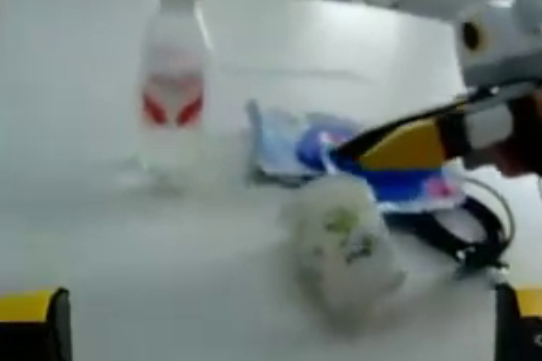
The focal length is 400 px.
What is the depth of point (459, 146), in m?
0.230
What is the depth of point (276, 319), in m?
0.239
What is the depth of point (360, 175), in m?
0.352
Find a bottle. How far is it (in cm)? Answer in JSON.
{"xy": [177, 51], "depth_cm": 27.6}
